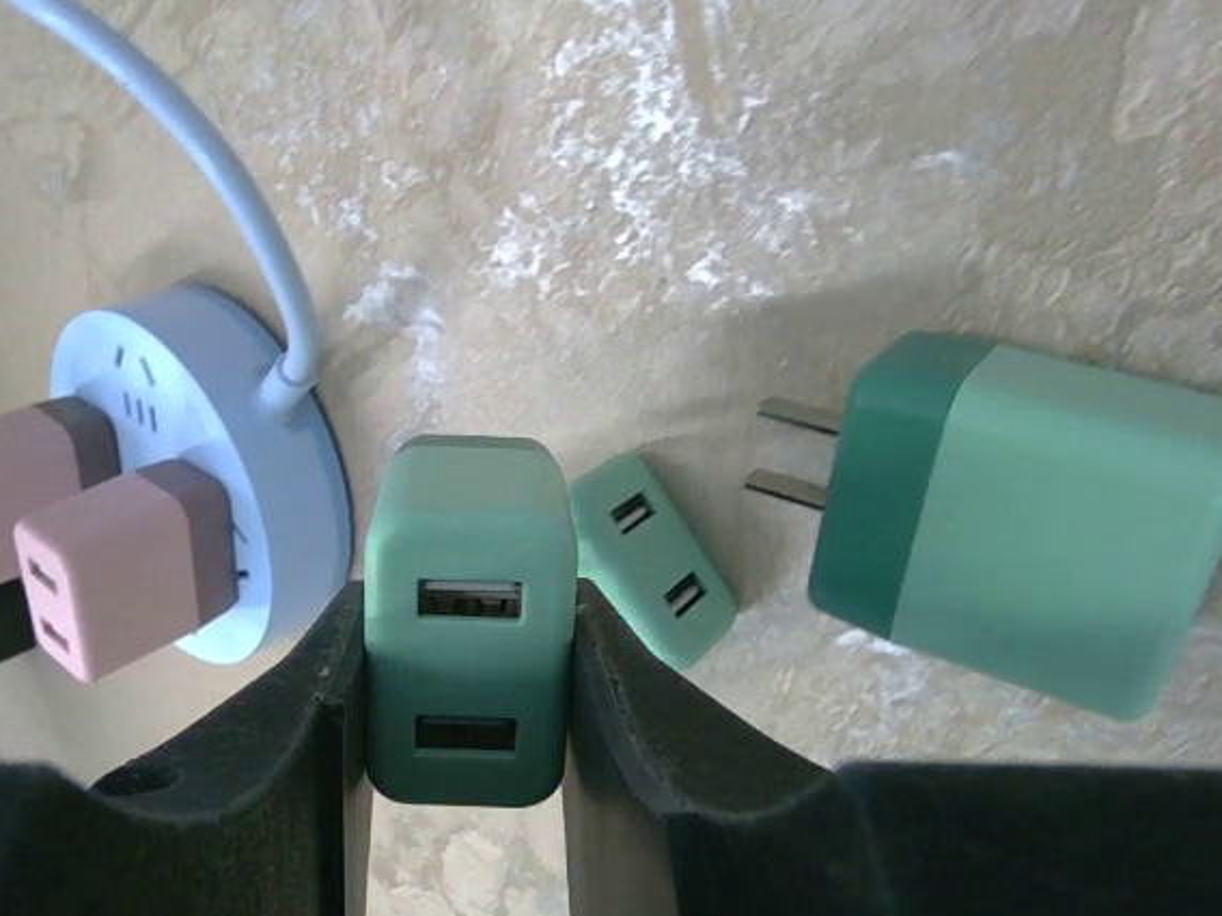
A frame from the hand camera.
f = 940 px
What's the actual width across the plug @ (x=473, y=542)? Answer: Around 0.025 meters, I'd say.
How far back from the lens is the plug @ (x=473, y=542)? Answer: Approximately 0.110 meters.
